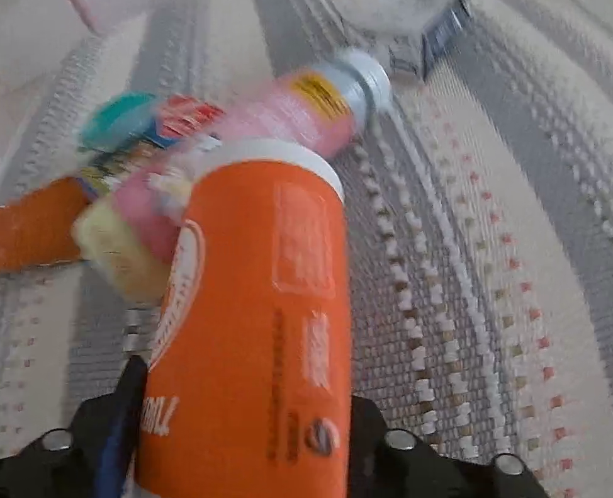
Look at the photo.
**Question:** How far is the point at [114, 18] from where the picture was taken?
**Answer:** 1.315 m.

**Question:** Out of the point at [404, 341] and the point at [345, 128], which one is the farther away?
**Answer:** The point at [345, 128].

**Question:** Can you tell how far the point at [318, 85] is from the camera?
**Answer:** 0.183 m.

